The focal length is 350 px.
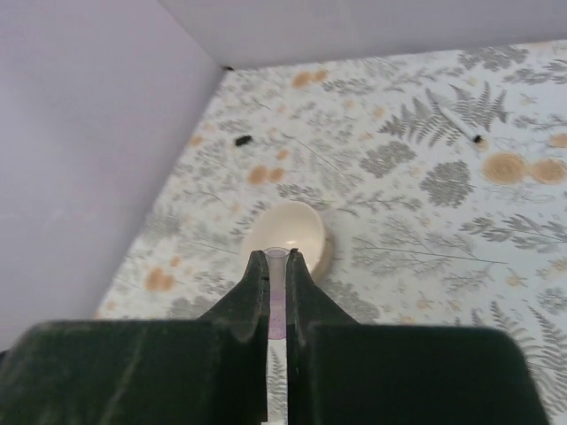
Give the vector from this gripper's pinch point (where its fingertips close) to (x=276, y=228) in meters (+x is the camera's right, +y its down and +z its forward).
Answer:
(-0.008, -0.002, 0.317)

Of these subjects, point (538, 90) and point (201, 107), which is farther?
point (201, 107)

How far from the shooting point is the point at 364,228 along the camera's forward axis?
0.44 m

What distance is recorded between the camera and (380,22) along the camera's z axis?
513 millimetres

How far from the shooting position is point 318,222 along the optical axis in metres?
0.42

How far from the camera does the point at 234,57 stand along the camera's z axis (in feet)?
2.50

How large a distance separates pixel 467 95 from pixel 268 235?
1.037 ft

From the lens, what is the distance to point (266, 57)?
0.71m

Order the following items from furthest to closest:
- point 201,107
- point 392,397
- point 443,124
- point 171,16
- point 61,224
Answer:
1. point 201,107
2. point 171,16
3. point 61,224
4. point 443,124
5. point 392,397

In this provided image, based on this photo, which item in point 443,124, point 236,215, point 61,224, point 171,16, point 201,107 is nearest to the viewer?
point 443,124

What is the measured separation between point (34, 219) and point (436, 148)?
2.154 ft

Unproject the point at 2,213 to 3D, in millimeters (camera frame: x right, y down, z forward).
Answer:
(-464, -4, 567)

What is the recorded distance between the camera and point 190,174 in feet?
2.30

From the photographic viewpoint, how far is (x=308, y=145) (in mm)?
559

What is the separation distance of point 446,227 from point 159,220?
526mm

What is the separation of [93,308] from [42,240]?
0.18 metres

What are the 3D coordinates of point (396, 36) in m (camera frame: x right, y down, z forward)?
(0.171, -0.273, 0.524)

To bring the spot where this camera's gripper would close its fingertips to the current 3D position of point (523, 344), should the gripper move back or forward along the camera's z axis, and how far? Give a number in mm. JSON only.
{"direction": "forward", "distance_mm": 161}

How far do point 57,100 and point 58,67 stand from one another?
0.05 meters

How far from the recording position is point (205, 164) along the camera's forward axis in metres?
0.69

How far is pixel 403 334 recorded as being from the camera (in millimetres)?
34

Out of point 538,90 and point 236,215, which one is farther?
point 236,215

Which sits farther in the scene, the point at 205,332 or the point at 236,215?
the point at 236,215

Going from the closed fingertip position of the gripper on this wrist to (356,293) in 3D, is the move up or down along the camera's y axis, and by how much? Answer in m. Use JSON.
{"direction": "down", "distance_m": 0.072}

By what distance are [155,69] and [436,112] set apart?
1.817ft

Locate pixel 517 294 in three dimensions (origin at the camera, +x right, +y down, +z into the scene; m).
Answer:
(0.223, 0.074, 0.328)

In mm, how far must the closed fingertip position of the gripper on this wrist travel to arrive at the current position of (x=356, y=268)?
295
